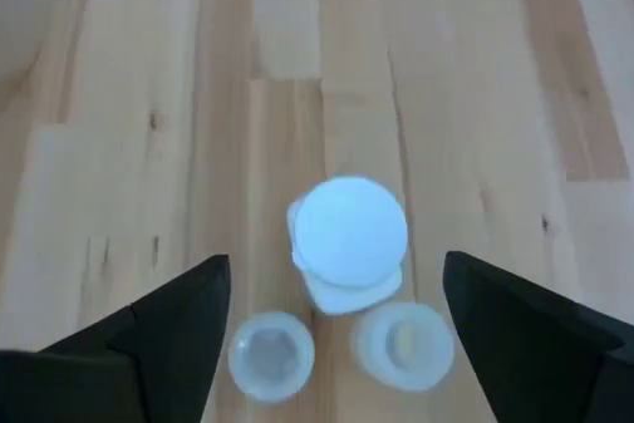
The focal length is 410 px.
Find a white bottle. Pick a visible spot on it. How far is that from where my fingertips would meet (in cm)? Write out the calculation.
Where the fingertips would meet: pixel (336, 272), depth: about 11.0 cm
White bottle: pixel (348, 232), depth: about 13.7 cm
Forward = object depth - fingertip depth = 13.7 - 11.0 = 2.7 cm
Right of the fingertips: about 0.6 cm
Down from the fingertips: about -0.9 cm
Straight-line distance = sqrt(forward^2 + right^2 + down^2) = sqrt(2.7^2 + 0.6^2 + (-0.9)^2) = 2.9 cm
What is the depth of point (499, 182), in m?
0.23
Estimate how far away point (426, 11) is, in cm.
26.9
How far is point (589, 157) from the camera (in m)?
0.24
